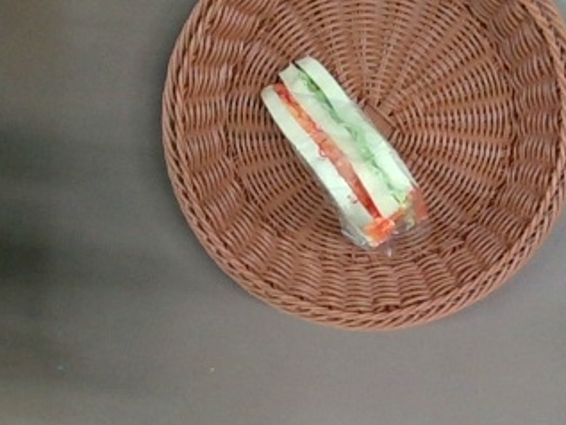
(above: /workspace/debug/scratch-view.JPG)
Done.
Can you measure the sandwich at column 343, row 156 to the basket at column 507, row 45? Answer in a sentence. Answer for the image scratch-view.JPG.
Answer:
Measured in 3D, the distance from the sandwich at column 343, row 156 to the basket at column 507, row 45 is 15.4 cm.
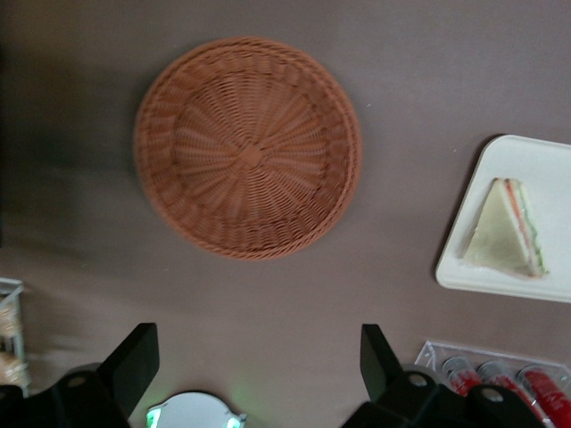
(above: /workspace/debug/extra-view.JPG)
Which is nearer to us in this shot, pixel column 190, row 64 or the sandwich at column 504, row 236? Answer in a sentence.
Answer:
Of pixel column 190, row 64 and the sandwich at column 504, row 236, the one in front from the camera's view is pixel column 190, row 64.
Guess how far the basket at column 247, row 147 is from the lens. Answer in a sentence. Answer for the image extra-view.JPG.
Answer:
The range from the camera to the basket at column 247, row 147 is 48.3 cm.
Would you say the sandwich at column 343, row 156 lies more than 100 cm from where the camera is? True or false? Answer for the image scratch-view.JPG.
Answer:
False.
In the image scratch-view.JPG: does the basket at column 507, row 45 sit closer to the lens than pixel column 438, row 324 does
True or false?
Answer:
True.
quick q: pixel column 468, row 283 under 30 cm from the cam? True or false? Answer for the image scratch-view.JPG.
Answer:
False.
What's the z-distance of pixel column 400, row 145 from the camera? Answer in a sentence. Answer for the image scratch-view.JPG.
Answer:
The distance from the camera to pixel column 400, row 145 is 52.6 cm.
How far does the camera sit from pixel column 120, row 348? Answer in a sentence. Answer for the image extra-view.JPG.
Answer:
Seen from the camera, pixel column 120, row 348 lies at a depth of 12.5 cm.
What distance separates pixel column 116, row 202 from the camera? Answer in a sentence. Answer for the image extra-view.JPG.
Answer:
Pixel column 116, row 202 lies at roughly 52.9 cm from the camera.
